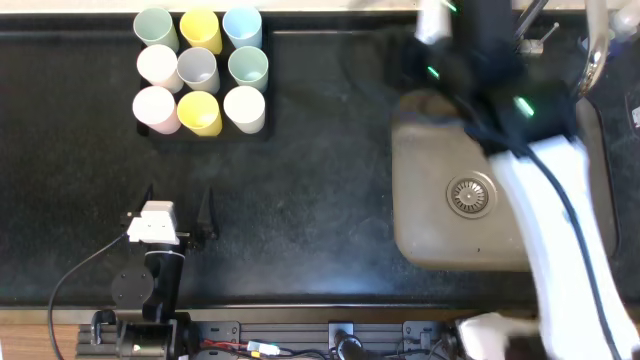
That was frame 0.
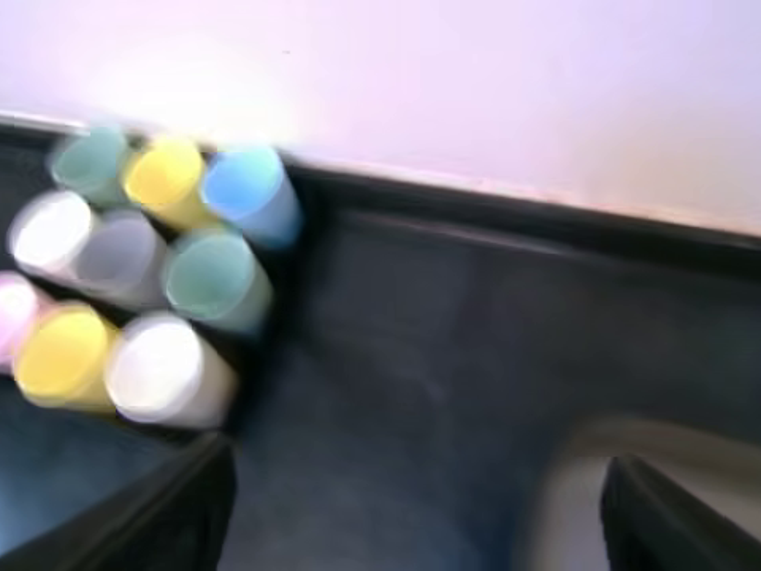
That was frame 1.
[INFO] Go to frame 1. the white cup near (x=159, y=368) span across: 93 mm.
